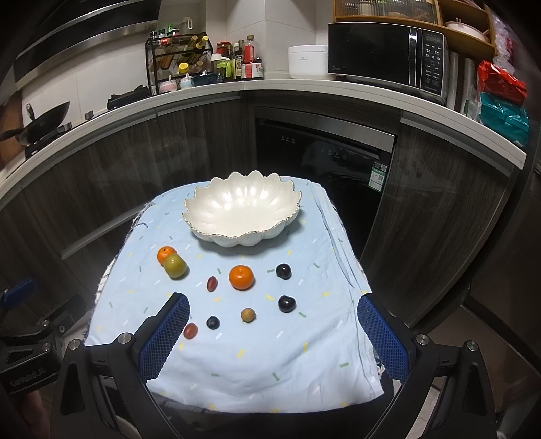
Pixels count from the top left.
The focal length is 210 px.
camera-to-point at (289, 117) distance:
25.6 inches
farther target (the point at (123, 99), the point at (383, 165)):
the point at (123, 99)
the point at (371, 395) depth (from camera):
7.6 inches
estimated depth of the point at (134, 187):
25.4 inches
